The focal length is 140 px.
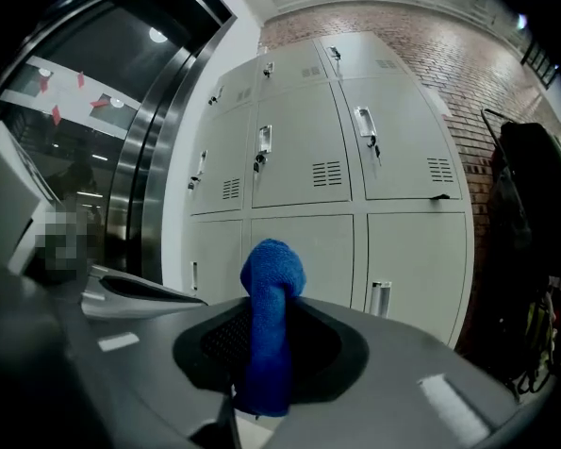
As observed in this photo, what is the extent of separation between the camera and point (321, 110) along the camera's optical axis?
350mm

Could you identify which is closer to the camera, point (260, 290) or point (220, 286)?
point (260, 290)

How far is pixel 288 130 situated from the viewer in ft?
1.249

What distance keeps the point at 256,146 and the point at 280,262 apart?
1.415 ft

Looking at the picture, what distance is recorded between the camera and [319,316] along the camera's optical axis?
68 mm

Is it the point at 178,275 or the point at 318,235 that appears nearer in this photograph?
the point at 318,235

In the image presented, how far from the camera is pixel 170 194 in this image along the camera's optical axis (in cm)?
47.3

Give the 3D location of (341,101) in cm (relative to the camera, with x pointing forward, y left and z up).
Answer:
(32.8, -18.2, 36.3)

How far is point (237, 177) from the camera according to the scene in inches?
17.00

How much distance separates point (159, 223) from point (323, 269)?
1.835 ft

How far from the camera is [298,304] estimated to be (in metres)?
0.083

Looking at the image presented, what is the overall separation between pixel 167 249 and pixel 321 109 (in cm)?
71.3

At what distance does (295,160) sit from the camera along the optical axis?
1.189 feet

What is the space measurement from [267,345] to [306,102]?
557 mm

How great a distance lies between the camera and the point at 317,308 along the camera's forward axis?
76mm

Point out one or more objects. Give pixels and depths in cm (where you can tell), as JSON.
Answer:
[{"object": "brick wall", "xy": [465, 74]}, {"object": "cloth", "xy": [272, 301], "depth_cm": 7.8}, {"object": "lockers", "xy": [342, 178], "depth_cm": 31.3}]

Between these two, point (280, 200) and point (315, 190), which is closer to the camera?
point (315, 190)

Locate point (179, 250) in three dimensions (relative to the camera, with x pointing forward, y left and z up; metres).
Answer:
(0.510, 0.418, -0.106)
